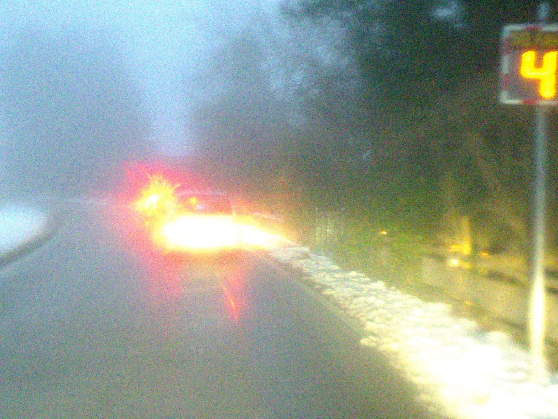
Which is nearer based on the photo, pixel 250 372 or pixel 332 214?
pixel 250 372

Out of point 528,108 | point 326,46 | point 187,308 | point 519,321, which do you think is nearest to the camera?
point 528,108

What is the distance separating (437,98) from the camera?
12522mm

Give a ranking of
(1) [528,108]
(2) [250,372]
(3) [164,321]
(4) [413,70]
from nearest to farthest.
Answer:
(1) [528,108] → (2) [250,372] → (4) [413,70] → (3) [164,321]

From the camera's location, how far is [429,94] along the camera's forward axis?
12402mm

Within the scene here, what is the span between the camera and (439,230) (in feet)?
50.2

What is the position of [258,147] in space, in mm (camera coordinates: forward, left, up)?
(40108, 680, 2063)

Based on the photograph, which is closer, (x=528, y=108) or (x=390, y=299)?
(x=528, y=108)

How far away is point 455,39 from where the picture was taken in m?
12.3

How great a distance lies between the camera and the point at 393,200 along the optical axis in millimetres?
18872

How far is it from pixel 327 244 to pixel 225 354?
1530 centimetres

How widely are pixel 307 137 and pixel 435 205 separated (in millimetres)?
13452

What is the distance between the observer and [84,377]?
31.4 ft

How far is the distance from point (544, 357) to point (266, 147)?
30.3 meters

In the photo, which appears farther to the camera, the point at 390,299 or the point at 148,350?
the point at 390,299

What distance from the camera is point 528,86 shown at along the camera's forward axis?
8295 mm

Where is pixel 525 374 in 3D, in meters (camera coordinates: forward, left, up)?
(9.65, -1.99, -1.33)

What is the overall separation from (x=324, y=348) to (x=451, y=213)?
3735 millimetres

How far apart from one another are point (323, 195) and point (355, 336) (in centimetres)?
1487

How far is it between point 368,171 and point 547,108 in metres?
11.9

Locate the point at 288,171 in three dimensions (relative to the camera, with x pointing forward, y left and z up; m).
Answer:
(34.99, -0.27, 1.09)

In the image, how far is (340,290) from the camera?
1741 centimetres

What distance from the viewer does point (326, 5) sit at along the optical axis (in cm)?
1735
